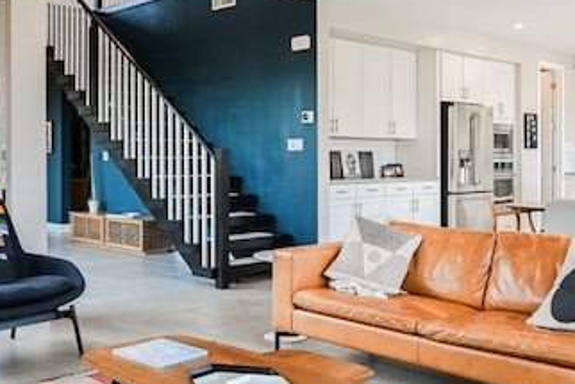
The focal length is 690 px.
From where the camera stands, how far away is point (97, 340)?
4.34 meters

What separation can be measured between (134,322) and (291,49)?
3.38 meters

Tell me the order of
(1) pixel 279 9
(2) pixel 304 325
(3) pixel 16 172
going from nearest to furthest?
(2) pixel 304 325 < (3) pixel 16 172 < (1) pixel 279 9

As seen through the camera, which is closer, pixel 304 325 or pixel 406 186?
pixel 304 325

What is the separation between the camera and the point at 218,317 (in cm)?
497

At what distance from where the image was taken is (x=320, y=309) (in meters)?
3.76

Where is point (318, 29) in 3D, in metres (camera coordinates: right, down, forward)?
(0.31, -1.60, 6.72)

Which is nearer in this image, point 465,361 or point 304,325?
point 465,361

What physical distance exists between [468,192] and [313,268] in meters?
4.90

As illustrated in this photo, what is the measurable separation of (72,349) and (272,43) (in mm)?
4060

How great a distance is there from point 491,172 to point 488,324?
5.97m

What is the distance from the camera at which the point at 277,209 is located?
23.6 ft

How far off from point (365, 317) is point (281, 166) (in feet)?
12.3

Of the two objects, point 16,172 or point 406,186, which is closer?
point 16,172

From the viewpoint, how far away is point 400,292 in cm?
388

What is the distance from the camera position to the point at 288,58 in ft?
22.9

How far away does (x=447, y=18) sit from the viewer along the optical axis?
26.0 feet

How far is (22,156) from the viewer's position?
469 centimetres

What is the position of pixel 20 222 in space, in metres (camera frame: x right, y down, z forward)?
(-1.86, 0.21, 4.74)

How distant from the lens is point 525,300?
3.47 m

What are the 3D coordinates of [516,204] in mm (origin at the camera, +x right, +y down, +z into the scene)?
(1987, 102, 6053)

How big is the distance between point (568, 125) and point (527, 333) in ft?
28.0

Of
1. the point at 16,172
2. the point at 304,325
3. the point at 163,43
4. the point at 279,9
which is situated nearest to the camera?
the point at 304,325
